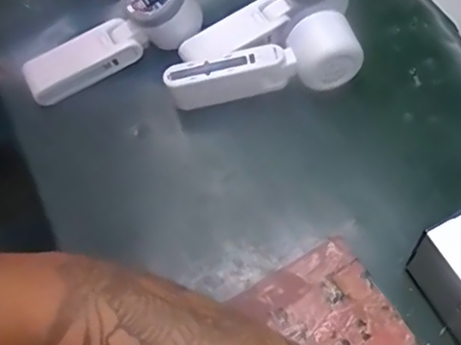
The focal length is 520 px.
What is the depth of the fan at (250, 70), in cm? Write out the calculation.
Opposite edges: (176, 106), (357, 39)
Physical size ≈ 16.9 cm
Size in pixels = √((357 − 176)² + (106 − 39)²) = 193 px
Distance = focal length × physical size ÷ size in pixels = 520 × 16.9 ÷ 193 = 45.5 cm
